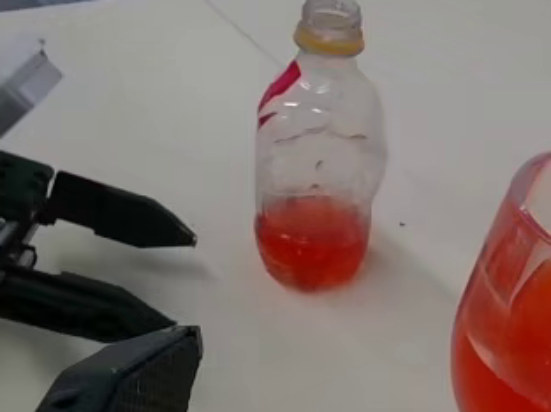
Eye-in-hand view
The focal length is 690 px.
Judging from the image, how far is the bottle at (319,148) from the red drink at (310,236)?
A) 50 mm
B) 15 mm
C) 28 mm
A) 50 mm
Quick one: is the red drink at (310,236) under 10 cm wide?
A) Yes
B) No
A) Yes
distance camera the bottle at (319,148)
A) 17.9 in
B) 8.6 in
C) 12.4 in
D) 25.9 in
C) 12.4 in
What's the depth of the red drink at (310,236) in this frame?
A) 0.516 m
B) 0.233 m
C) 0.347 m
C) 0.347 m
